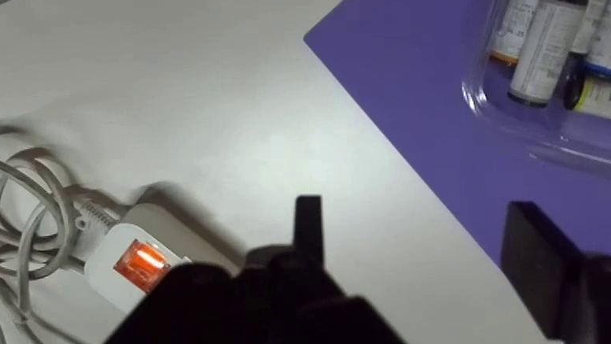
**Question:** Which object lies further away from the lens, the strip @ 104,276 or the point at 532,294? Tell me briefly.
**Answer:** Looks like the strip @ 104,276.

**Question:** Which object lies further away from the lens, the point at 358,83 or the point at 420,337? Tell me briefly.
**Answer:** Looks like the point at 420,337.

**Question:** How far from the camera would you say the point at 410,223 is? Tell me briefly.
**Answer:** The point at 410,223 sits about 419 mm away.

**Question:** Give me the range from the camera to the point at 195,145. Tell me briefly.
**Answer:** The depth is 426 mm.

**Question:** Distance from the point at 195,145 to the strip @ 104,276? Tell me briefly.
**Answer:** About 121 mm, straight-line.

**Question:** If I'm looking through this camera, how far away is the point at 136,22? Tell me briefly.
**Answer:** It's about 399 mm away.

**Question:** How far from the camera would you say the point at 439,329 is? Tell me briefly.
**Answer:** About 449 mm.

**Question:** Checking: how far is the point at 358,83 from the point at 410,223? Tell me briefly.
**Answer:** Just about 110 mm.

